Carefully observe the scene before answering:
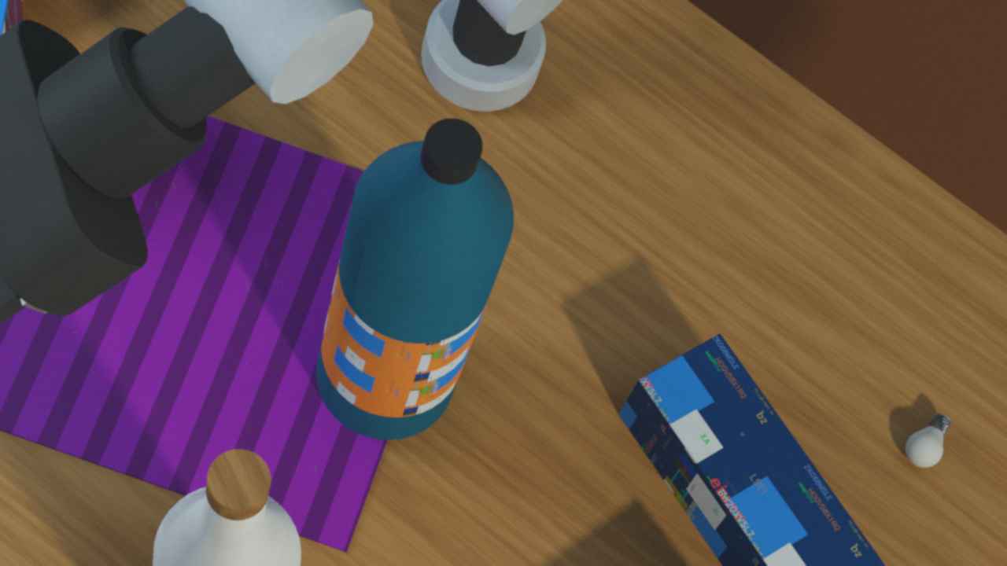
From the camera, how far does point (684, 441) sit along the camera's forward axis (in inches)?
53.40

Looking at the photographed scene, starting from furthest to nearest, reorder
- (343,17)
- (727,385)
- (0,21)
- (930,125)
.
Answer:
(930,125)
(727,385)
(0,21)
(343,17)

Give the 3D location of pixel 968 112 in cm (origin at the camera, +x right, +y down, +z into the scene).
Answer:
(50.7, -18.6, 243.3)

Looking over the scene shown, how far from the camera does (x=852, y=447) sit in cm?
144.1

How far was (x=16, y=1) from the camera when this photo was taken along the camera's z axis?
133.0cm

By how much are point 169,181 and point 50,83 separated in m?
0.386

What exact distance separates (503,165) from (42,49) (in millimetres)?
456

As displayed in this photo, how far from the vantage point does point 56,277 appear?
1.041 metres

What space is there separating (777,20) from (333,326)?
1249 mm

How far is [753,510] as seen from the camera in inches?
52.94

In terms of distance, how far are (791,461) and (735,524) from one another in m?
0.054

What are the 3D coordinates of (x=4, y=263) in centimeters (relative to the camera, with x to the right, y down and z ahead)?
(-23.4, -0.9, 104.3)

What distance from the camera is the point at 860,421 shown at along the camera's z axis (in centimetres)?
144.9

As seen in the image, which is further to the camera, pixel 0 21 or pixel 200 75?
pixel 0 21

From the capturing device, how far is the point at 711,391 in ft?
4.506

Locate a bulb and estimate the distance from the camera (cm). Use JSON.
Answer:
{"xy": [928, 442], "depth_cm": 142.4}

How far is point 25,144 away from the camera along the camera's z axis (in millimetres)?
1055

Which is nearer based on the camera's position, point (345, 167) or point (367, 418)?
point (367, 418)
